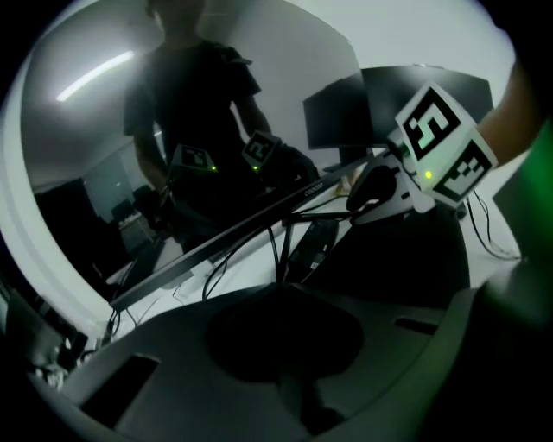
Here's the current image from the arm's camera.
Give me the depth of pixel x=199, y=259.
12.6 cm from the camera.
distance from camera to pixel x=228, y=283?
It's roughly 21.5 cm from the lens.
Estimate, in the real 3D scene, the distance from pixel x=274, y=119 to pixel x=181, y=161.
I get 10.9 cm.
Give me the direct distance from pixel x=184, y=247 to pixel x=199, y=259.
approx 2.2 cm
